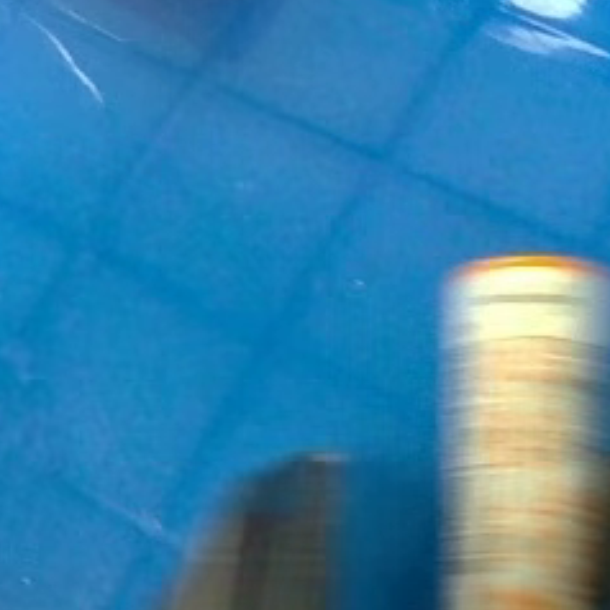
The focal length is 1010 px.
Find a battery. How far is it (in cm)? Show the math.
Pixel: (526, 319)
Edges: (445, 509), (601, 512)
Apparent span = √((601 - 445)² + (512 - 509)²) = 156 px
Real span ≈ 1.5 cm
Distance from the camera = focal length × real span / apparent span = 1010 × 1.5 / 156 = 9.7 cm
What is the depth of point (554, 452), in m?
0.099
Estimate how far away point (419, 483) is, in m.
0.106
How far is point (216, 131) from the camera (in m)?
0.122
